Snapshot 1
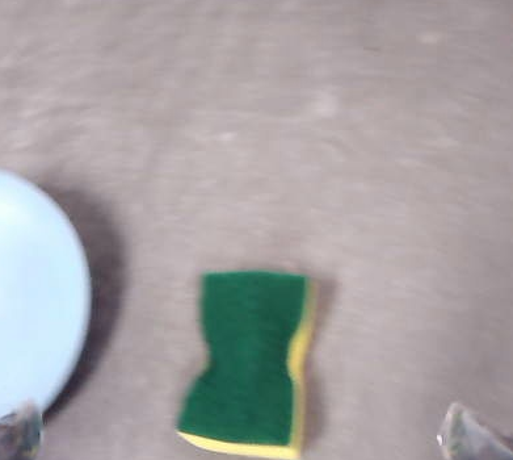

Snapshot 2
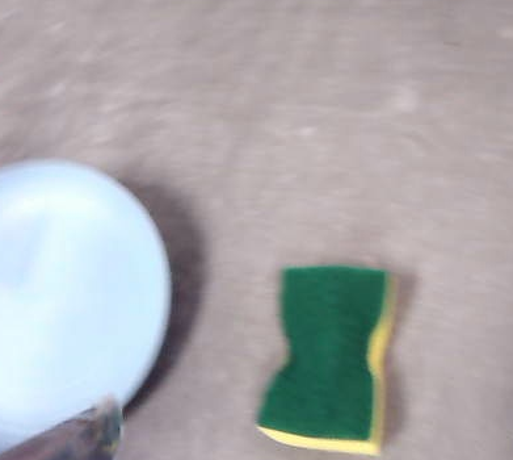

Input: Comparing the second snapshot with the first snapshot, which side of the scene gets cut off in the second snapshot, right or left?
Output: Right.
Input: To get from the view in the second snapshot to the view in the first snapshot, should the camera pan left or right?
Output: Right.
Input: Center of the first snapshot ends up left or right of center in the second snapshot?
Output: Right.
